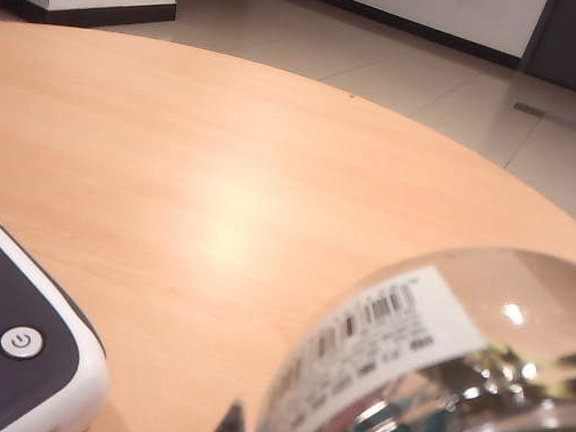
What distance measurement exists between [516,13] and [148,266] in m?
4.179

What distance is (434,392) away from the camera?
7.5 centimetres

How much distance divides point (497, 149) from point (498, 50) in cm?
173.6

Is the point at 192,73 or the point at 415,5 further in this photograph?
the point at 415,5

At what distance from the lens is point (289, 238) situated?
0.345 m

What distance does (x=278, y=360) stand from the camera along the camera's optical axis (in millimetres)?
256

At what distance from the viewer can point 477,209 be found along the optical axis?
1.442 feet

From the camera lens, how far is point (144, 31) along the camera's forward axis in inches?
119.07

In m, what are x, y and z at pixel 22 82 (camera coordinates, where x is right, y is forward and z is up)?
(-0.230, 0.457, 0.115)

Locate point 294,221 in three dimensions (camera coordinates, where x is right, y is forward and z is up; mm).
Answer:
(4, 364, -4)

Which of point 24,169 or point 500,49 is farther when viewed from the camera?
point 500,49

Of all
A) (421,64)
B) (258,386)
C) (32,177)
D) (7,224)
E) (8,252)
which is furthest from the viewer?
(421,64)

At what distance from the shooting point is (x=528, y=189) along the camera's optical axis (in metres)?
0.497

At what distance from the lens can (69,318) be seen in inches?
7.63

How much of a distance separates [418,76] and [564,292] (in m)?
3.554

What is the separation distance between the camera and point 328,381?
85mm

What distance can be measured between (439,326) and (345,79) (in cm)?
306.8

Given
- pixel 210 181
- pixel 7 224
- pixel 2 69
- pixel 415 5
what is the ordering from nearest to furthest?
pixel 7 224 < pixel 210 181 < pixel 2 69 < pixel 415 5

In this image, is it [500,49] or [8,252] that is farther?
[500,49]

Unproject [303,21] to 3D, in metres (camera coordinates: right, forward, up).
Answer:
(0.121, 4.040, 1.517)

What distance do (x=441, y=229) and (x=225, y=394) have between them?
0.232m

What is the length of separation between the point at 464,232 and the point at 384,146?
0.142 meters

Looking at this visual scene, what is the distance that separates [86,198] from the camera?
0.334 meters
